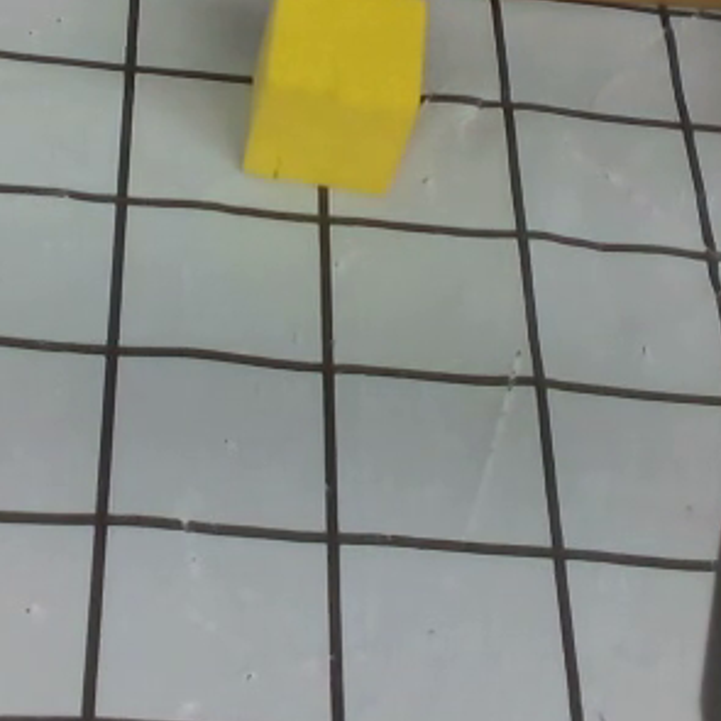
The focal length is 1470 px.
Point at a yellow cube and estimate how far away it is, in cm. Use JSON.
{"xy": [338, 81], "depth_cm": 33.5}
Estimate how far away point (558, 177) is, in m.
0.371
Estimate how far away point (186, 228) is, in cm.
34.8
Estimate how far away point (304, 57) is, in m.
0.337
